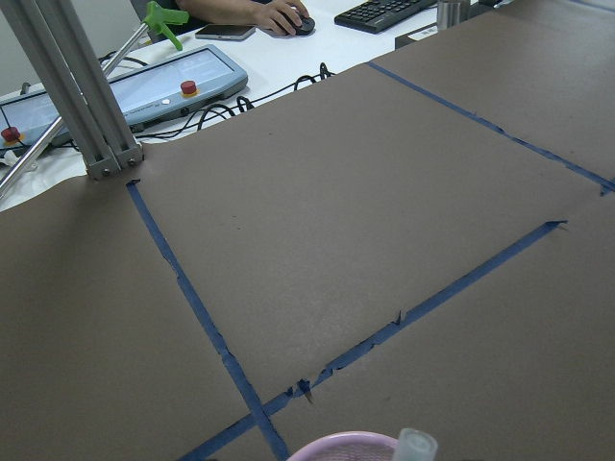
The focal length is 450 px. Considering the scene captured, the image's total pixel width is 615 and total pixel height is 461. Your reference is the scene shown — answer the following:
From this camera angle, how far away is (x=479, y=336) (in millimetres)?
340

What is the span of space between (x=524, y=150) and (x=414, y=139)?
12.1cm

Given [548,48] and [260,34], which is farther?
[260,34]

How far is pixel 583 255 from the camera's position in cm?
38.3

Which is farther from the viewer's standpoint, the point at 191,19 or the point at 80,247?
the point at 191,19

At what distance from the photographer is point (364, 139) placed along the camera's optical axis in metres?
0.548

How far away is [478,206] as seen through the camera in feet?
1.446

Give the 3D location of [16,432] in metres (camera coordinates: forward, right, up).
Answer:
(0.331, -0.217, -0.149)

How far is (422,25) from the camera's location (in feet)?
3.376

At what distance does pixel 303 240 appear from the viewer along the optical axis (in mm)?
438

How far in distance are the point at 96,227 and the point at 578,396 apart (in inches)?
18.54

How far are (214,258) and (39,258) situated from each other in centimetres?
19.2

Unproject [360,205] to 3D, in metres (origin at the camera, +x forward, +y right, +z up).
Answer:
(0.464, 0.055, 0.029)

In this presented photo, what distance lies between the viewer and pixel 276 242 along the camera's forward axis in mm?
440

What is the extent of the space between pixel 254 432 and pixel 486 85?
1.728ft

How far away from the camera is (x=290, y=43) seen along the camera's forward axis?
1.055m

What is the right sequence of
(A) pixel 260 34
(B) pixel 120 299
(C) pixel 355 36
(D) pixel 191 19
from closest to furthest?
(B) pixel 120 299 < (C) pixel 355 36 < (A) pixel 260 34 < (D) pixel 191 19
